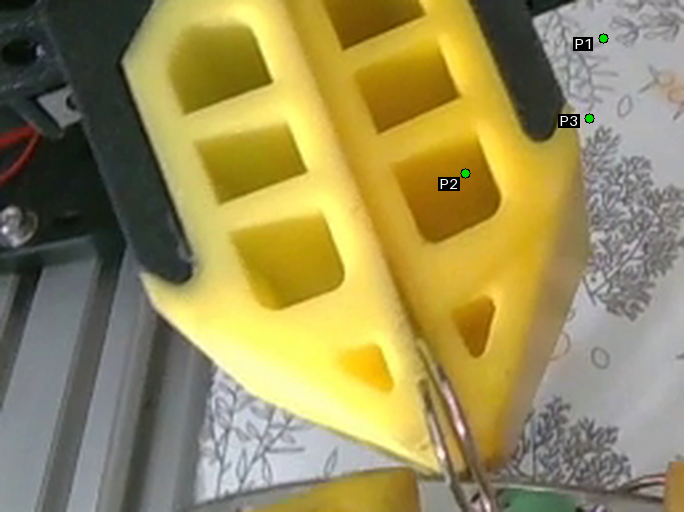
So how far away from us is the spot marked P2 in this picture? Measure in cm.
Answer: It's about 11.7 cm away.
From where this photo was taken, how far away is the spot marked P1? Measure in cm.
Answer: Close to 34.3 cm.
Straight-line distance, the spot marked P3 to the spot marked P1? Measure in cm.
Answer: Close to 3.7 cm.
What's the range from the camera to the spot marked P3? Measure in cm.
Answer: 32.5 cm.
